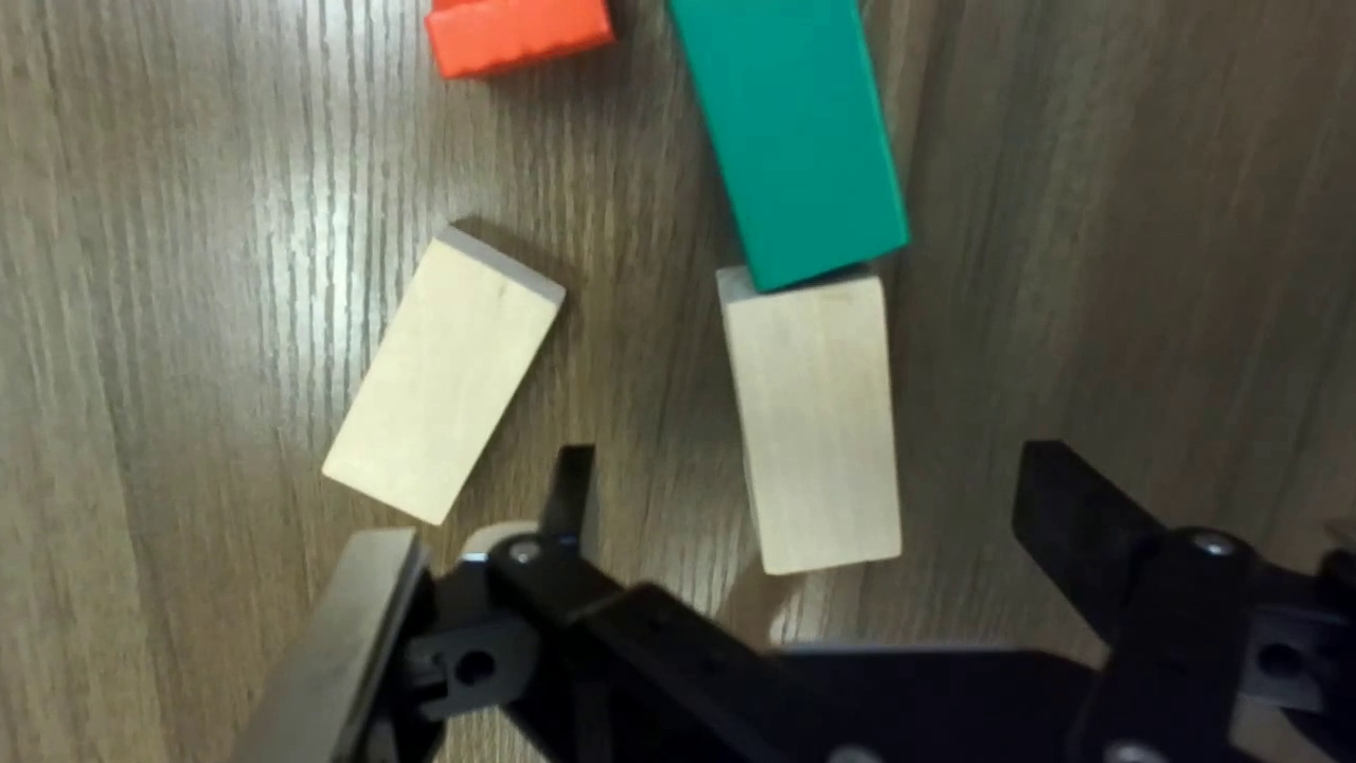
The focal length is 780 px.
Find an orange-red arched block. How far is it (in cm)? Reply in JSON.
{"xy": [520, 38], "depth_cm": 12.8}
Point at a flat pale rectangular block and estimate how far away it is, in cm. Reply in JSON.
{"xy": [446, 375], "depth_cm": 16.3}
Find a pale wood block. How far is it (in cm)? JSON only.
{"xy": [817, 424], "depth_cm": 16.2}
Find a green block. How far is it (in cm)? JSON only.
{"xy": [795, 137], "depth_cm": 13.8}
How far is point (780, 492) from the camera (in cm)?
16.6
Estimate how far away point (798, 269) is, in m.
0.148
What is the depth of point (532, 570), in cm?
10.9
